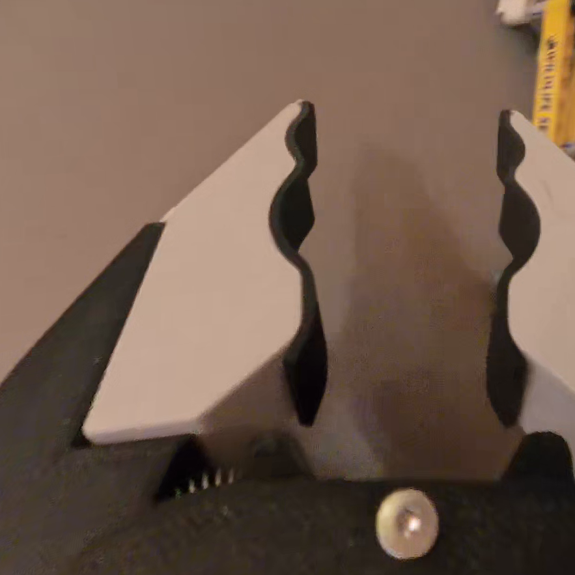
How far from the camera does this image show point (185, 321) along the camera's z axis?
84 millimetres

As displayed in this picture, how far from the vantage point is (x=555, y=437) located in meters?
0.06

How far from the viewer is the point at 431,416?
0.530 feet

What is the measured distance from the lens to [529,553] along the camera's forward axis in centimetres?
5.1

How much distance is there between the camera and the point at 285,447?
67mm

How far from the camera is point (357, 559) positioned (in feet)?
0.18

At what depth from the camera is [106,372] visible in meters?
0.08

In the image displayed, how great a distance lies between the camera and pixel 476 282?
170 millimetres

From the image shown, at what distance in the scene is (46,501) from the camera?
0.07 meters
